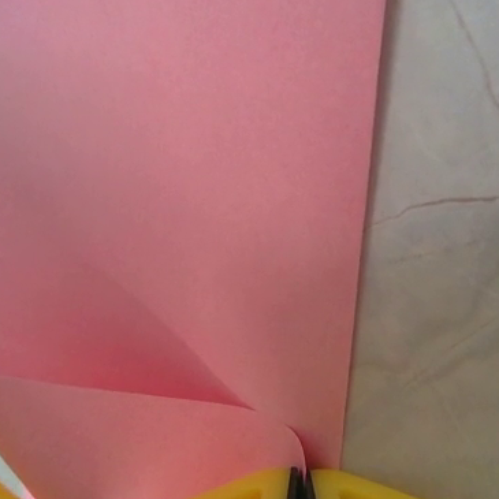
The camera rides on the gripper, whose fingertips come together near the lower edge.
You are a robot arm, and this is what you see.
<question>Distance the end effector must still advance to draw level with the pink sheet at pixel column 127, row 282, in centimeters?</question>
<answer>1.8</answer>
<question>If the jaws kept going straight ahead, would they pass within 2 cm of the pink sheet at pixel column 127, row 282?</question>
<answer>no</answer>
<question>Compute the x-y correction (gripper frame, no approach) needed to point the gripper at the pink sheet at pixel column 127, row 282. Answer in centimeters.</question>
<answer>3.1 left and 3.2 up</answer>
